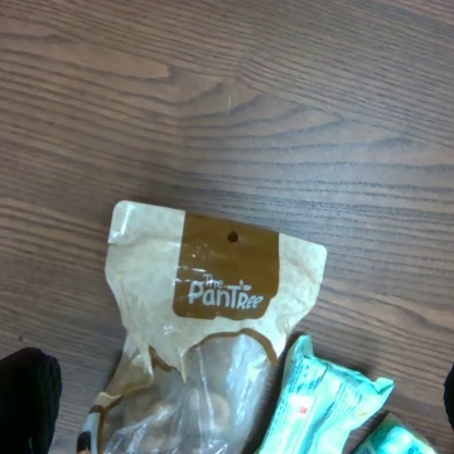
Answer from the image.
Prompt: If the image were flipped left-to-right, on which side of the pantree pouch seen at (215, 279) would the teal wrapper seen at (386, 435) be, right or left?
Response: left

Prompt: From the camera's view, the teal wrapper seen at (386, 435) is not on which side of the pantree pouch seen at (215, 279): left or right?
Response: left

